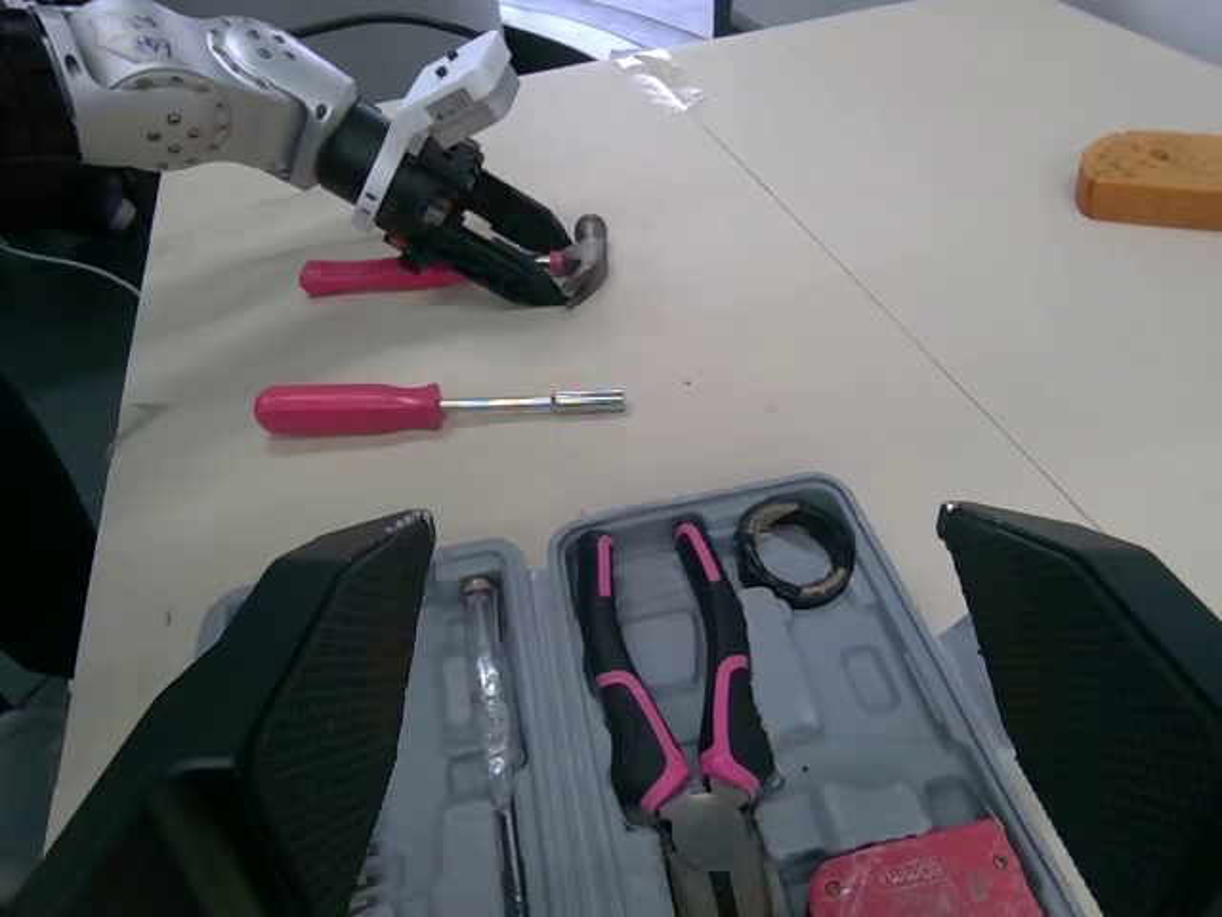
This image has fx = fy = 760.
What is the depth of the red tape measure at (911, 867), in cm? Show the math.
True size ≈ 5.4 cm
Opposite edges: (818, 867), (1020, 867)
Size in the image = 1020 - 818 = 202 px
Distance from the camera = focal length · true size / size in the image = 760 · 5.4 / 202 = 20.3 cm
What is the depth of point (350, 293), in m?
0.443
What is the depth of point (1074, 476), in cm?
31.8
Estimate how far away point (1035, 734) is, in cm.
8.1
